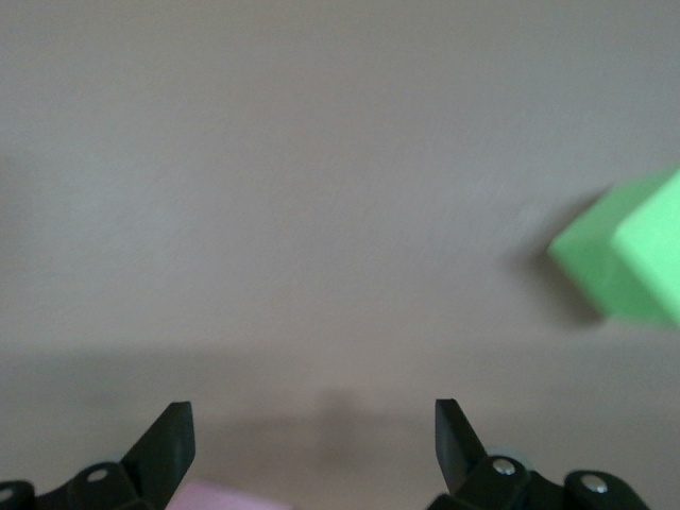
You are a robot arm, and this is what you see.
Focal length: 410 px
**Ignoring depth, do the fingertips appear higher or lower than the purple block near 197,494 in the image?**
The fingertips are higher in the image.

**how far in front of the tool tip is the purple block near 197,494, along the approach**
About 78 mm, forward only.

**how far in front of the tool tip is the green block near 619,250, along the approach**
About 44 mm, forward only.

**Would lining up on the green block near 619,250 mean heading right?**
Yes

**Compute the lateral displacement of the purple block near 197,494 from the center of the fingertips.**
It's 79 mm to the left.

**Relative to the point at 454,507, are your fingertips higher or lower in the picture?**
In the picture, the fingertips appear higher than the point at 454,507.

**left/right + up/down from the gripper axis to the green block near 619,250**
Go 149 mm to the right and 58 mm up.

